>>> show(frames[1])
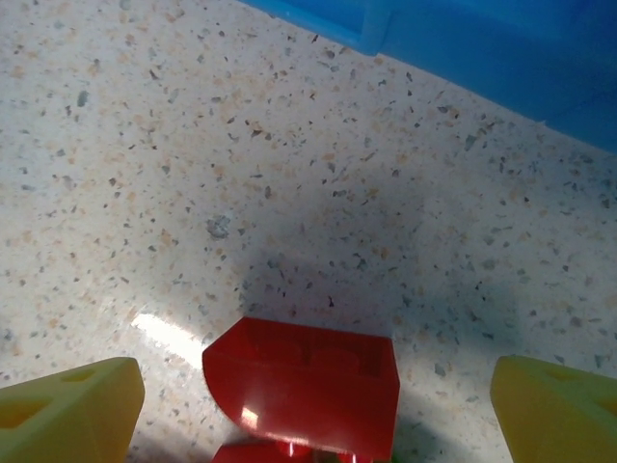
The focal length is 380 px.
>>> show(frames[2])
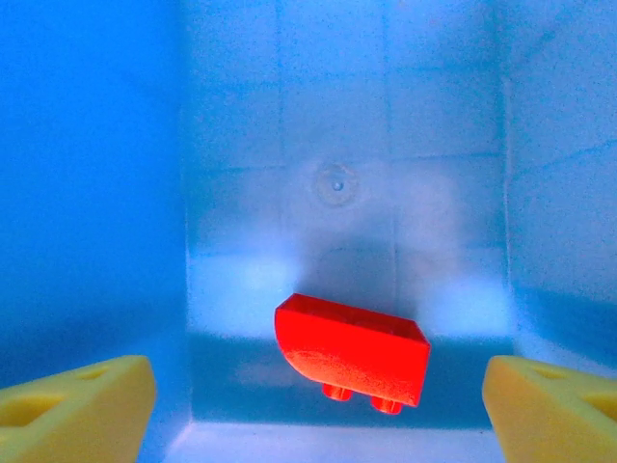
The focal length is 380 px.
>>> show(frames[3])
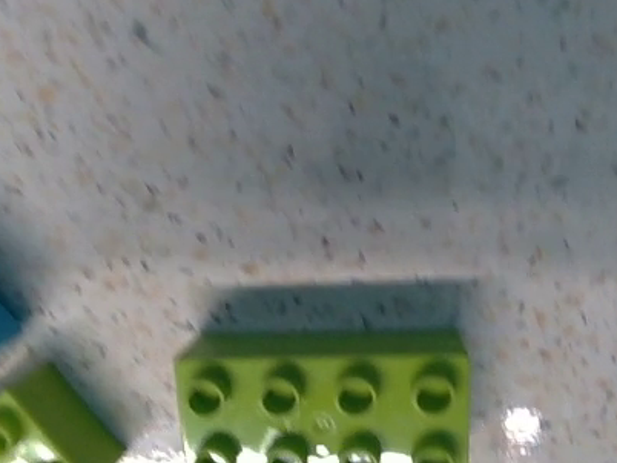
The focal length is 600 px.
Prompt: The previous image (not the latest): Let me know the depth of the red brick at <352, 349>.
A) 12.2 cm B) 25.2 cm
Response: A)

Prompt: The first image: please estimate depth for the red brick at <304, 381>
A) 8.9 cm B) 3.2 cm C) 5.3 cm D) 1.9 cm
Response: A)

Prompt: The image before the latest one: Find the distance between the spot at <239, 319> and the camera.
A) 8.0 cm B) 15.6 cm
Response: B)

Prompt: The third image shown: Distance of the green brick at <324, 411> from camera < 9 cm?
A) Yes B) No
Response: B)

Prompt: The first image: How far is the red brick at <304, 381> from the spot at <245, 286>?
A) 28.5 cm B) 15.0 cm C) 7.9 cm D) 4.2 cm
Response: D)

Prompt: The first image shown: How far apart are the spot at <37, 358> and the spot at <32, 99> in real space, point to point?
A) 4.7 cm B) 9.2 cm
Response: B)

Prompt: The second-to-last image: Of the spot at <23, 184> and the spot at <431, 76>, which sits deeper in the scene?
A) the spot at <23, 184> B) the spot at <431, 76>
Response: B)

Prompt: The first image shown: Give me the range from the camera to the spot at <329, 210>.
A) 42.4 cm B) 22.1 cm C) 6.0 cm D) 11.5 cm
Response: D)

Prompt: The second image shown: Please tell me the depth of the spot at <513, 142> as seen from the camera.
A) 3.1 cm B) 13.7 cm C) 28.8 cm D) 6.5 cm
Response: B)

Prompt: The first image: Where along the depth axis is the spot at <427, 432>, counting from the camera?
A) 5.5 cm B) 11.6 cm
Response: B)

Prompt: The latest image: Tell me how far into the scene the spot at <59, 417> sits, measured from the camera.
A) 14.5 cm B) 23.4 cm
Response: A)

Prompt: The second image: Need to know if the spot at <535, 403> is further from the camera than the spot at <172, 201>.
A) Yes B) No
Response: B)

